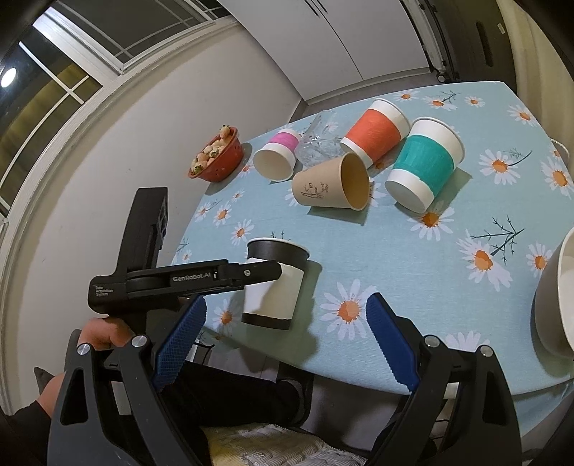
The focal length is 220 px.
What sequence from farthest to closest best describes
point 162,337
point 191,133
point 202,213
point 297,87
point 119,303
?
point 297,87
point 191,133
point 202,213
point 119,303
point 162,337

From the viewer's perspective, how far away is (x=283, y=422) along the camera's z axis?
1.396 ft

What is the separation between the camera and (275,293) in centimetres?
21.8

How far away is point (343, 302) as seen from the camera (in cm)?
22.1

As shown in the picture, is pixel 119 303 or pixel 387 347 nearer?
pixel 387 347

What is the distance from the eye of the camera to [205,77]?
0.850 metres

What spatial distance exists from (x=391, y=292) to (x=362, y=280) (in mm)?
36

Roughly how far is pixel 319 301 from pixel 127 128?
2.870ft

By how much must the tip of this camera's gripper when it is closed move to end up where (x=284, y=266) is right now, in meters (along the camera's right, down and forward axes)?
(-0.001, -0.008, 0.095)

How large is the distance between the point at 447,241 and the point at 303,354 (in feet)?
0.636

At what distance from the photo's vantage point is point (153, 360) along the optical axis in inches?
2.43

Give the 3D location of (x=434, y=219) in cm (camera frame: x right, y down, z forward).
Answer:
(16.4, -2.1, 20.0)

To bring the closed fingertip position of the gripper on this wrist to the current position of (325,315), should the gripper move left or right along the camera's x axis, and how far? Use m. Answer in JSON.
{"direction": "right", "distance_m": 0.044}

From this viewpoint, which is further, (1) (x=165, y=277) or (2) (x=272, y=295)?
(2) (x=272, y=295)

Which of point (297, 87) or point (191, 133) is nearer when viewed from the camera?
point (191, 133)

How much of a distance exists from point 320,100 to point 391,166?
1562 millimetres

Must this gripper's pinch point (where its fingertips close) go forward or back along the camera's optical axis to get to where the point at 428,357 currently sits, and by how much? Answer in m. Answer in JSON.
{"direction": "back", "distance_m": 0.068}

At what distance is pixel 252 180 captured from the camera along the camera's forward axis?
469 mm

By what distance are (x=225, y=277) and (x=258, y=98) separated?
1.347 meters

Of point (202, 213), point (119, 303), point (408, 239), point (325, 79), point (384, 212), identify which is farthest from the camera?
point (325, 79)

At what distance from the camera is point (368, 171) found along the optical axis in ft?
0.952

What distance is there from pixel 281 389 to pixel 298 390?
7.0 cm

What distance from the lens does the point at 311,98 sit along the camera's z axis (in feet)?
4.837

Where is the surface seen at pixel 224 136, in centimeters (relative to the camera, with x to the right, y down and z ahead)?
(-16.7, -28.2, 54.8)

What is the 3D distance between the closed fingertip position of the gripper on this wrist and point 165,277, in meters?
0.088

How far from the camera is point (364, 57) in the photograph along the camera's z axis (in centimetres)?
101.4

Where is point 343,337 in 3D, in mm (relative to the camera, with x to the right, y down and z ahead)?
(60, 100, 201)
